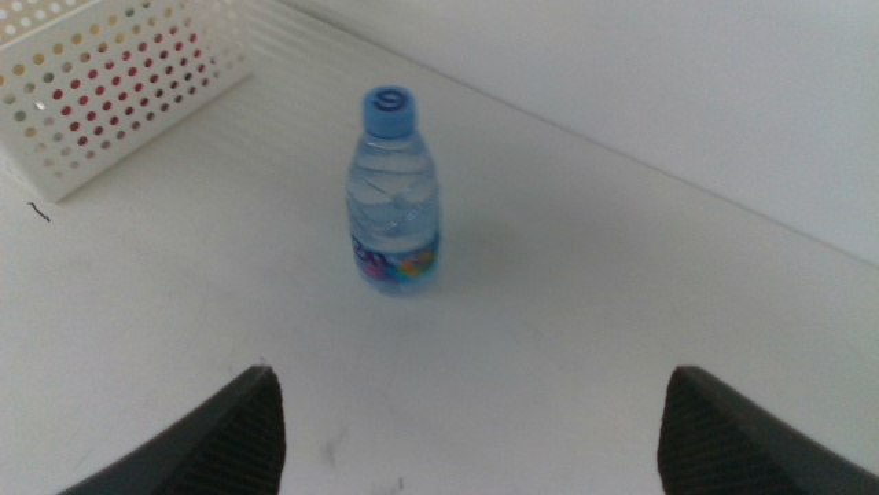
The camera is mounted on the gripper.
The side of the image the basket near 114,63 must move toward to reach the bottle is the right.
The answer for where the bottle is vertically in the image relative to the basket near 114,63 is down.
